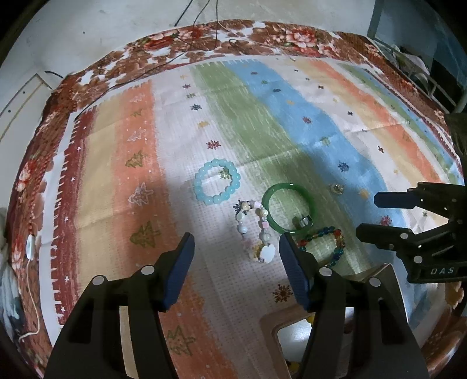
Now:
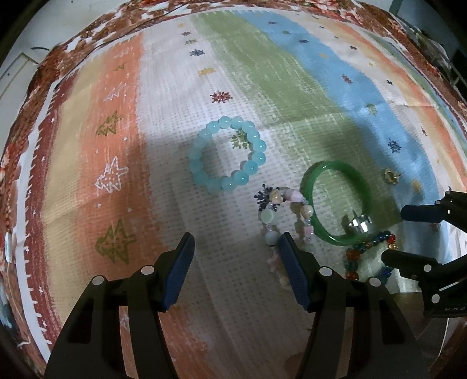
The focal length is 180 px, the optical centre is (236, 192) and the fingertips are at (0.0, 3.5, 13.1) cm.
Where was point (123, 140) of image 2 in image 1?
[148, 171]
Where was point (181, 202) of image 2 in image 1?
[190, 210]
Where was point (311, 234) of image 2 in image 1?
[268, 227]
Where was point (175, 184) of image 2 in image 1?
[185, 200]
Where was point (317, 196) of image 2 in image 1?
[274, 205]
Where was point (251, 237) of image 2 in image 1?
[231, 229]
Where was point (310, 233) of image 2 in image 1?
[267, 226]
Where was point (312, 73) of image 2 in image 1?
[279, 119]
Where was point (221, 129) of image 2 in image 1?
[213, 167]
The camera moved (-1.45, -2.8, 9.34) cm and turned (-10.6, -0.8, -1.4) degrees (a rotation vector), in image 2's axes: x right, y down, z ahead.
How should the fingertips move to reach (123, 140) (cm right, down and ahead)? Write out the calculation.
Match in image 1: (148, 171)
Lens distortion: too large to triangulate
Estimated depth ≈ 15.4 cm
Right of the camera ≈ -11.8 cm
Down from the camera ≈ -5.5 cm
Offset = (right, down, depth) - fingertips = (-11.8, -5.5, 15.4) - (0.0, 3.5, 13.1) = (-11.8, -9.0, 2.3) cm
If I closed now, would that point be between the fingertips? no
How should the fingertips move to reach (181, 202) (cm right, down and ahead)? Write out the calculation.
Match in image 1: (190, 210)
Lens distortion: small
With the camera's turn undone = (190, 210) rotated by (10.6, 0.8, 1.4) degrees = (193, 176)
Disparity in y = 176 - 202 = -26 px
Pixels from centre = 176 - 192 = -16 px
Depth = (focal length · move down - pixels from centre · move ahead) / disparity = (180 · (-2.8) - (-16) · 9.34) / (-26) = (-504 - (-149.44)) / (-26) = -354.56 / (-26) = 13.6 cm
Right of the camera = (x - centre x) · depth / focal length = (181 - 236) · 13.6 / 180 = -4.2 cm
Down from the camera = (y - centre y) · depth / focal length = (202 - 192) · 13.6 / 180 = 0.8 cm
Offset = (right, down, depth) - fingertips = (-4.2, 0.8, 13.6) - (0.0, 3.5, 13.1) = (-4.2, -2.7, 0.5) cm
If I closed now, would that point be between the fingertips? no
